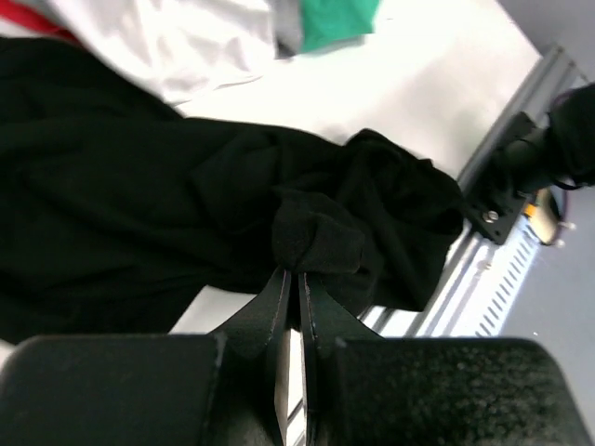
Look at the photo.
How far from the camera would you say the spot at (342, 117) is? Round it. Answer in a sentence.

By my estimate, the spot at (342, 117) is 14 inches from the camera.

Can you tell how far the spot at (19, 42) is from the camera? Round it. Answer in a sentence.

The distance between the lens and the spot at (19, 42) is 10 inches.

I'd like to know how much farther the spot at (190, 325) is than the spot at (29, 386) from where the camera is. Round it. Answer in a sentence.

The depth of the spot at (190, 325) exceeds that of the spot at (29, 386) by 9 inches.

What is the depth value of the spot at (92, 176)? Round it. Answer in a sentence.

The range from the camera to the spot at (92, 176) is 9 inches.

Are the camera and the spot at (519, 207) separated by more than 10 inches? (yes/no)

Yes

For this image, is the spot at (211, 289) less than 6.4 inches away from the camera? (yes/no)

No

